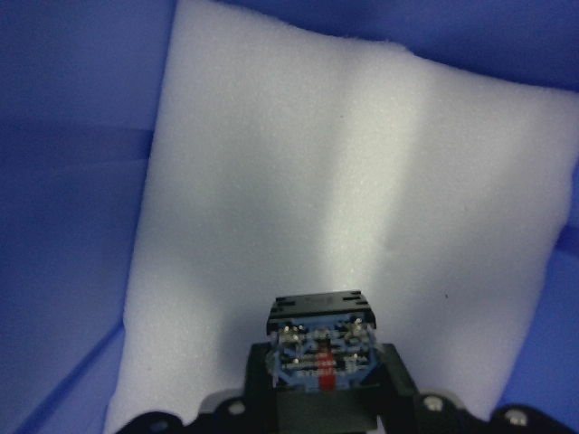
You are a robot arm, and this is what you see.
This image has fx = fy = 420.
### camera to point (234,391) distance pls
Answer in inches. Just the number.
5.1

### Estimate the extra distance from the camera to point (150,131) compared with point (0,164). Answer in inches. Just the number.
3.1

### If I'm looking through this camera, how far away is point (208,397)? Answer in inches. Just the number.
4.8

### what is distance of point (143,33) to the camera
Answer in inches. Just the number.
5.4

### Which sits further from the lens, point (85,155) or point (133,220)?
point (133,220)

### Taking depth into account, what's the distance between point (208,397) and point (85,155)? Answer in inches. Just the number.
3.1

